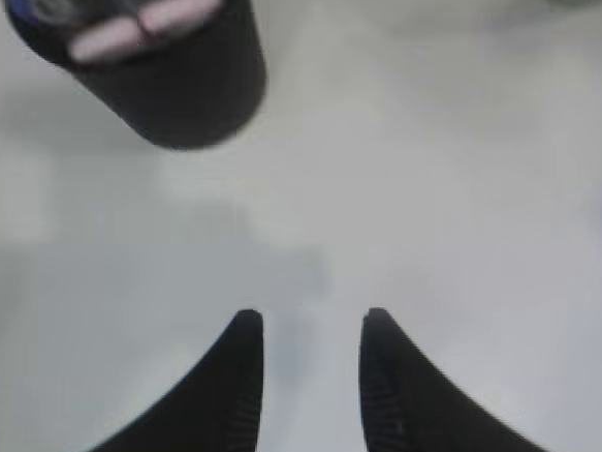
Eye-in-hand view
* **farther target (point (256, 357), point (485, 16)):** point (485, 16)
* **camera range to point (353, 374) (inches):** 10
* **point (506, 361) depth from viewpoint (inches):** 10
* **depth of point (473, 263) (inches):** 10
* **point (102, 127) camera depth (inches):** 11
